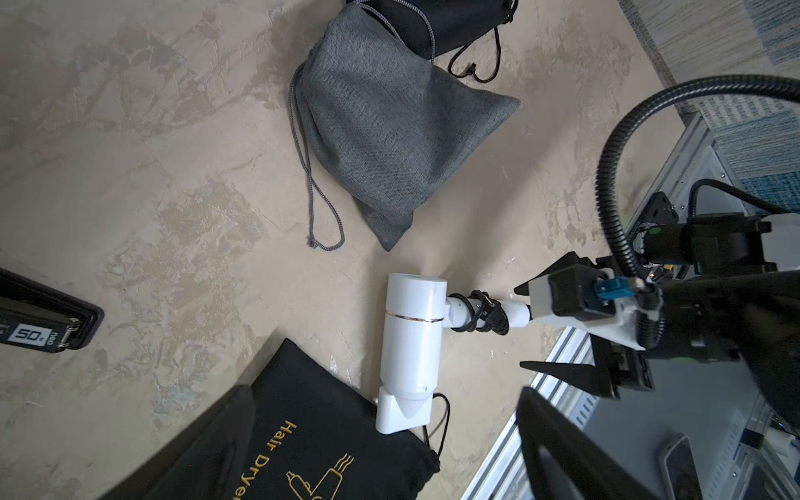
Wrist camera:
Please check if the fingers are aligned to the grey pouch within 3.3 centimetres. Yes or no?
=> no
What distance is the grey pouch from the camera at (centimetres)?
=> 28
